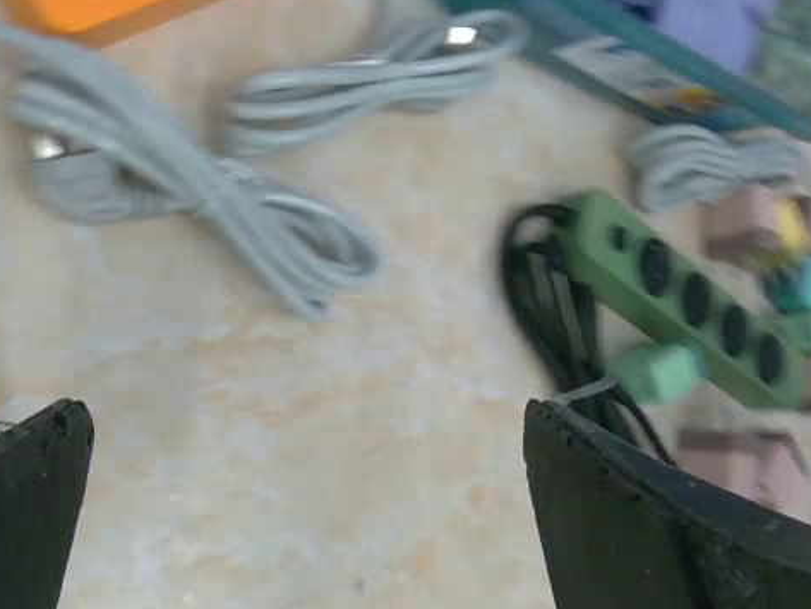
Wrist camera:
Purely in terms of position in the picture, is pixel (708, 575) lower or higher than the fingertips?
In the picture, pixel (708, 575) appears lower than the fingertips.

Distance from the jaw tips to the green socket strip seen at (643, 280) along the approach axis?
8.7 inches or so.

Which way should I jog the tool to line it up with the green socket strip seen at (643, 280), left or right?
Confirmed: right.

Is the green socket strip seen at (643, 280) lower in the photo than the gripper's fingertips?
No.

